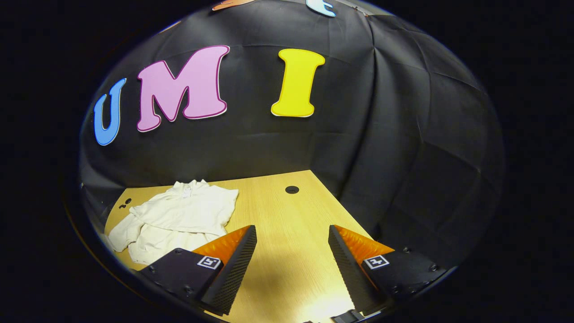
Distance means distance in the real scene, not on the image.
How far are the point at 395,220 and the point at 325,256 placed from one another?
0.497 meters

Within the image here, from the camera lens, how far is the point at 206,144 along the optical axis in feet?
1.551

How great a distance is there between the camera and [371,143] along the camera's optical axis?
1.923 feet

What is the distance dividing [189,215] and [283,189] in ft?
1.222

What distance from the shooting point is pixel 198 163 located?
0.515 m

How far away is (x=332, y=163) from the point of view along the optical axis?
0.706 metres

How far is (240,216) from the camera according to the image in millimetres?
426

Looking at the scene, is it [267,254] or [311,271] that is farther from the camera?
[267,254]

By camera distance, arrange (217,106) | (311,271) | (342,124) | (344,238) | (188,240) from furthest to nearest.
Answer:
(342,124), (217,106), (188,240), (311,271), (344,238)

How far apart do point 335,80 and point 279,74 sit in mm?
242

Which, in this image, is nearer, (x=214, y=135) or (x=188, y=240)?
(x=188, y=240)

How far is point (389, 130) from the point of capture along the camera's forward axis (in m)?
0.517

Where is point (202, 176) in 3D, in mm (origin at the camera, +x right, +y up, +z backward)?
(-381, -60, -563)

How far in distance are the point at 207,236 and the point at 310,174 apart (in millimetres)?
528

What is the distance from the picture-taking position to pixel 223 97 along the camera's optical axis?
39.0 centimetres

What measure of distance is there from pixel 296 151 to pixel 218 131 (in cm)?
33.8

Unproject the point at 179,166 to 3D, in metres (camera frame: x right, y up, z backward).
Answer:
(-0.464, -0.007, -0.486)

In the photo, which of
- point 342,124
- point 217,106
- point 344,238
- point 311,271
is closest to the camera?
point 344,238

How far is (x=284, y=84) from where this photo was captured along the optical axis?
1.414 feet

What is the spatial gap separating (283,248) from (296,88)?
0.576 meters

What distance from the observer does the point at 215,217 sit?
374 mm

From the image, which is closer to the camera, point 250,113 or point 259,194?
point 250,113

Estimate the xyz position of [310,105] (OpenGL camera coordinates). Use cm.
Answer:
(8.9, 26.2, -51.1)
